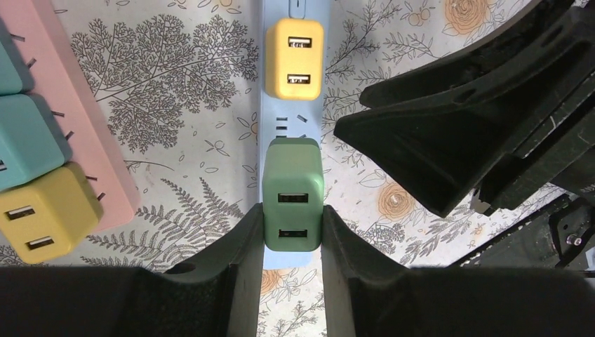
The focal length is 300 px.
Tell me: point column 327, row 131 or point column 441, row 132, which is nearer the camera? point column 441, row 132
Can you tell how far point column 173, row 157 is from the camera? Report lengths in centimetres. around 22.5cm
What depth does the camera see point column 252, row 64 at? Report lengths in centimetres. around 21.8cm
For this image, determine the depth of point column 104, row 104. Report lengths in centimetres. around 20.4cm
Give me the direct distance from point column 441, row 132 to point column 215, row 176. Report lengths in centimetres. around 16.4cm
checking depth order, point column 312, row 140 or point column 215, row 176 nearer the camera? point column 312, row 140
